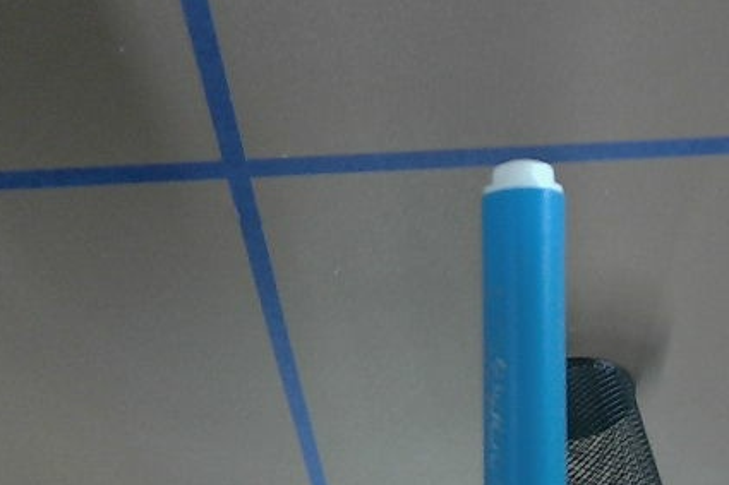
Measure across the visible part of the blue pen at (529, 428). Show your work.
Physical span: about 1.4 cm
Opposite edges: (485, 428), (565, 428)
Apparent span = 565 - 485 = 80 px
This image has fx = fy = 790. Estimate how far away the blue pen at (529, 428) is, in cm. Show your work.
Distance = focal length * physical span / apparent span = 790 * 1.4 / 80 = 13.8 cm
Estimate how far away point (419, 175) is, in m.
0.357
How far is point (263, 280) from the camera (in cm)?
39.5
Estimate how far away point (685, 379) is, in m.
0.481
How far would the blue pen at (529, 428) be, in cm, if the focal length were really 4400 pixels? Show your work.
Distance = focal length * physical span / apparent span = 4400 * 1.4 / 80 = 77.0 cm
